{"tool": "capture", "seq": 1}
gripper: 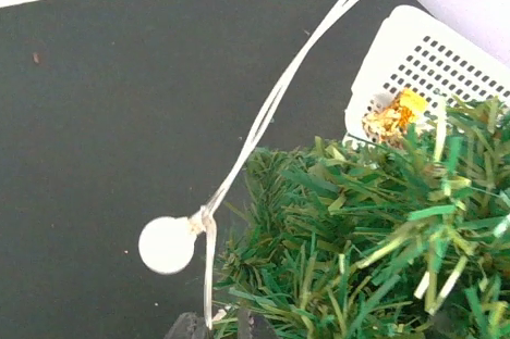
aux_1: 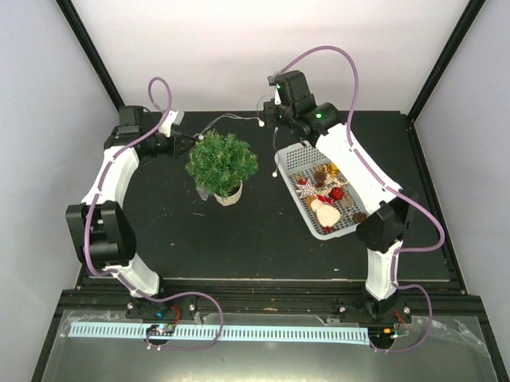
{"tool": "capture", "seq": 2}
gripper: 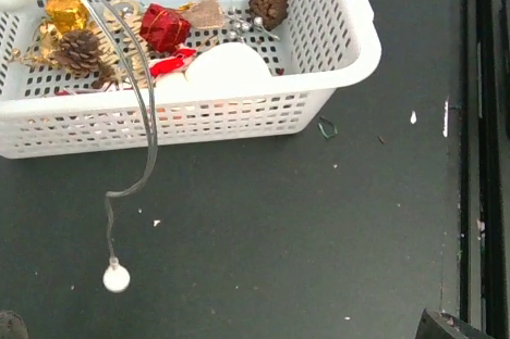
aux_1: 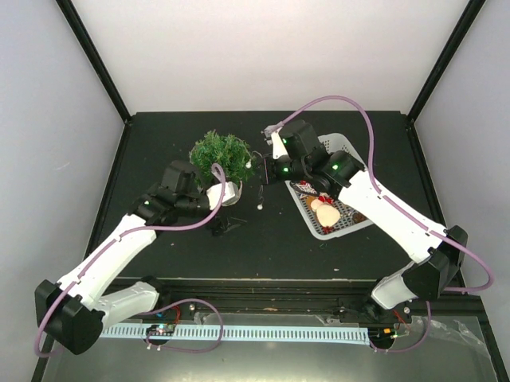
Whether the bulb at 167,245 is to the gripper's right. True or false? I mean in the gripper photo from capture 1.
False.
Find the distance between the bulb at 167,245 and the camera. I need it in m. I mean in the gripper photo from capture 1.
0.351 m.
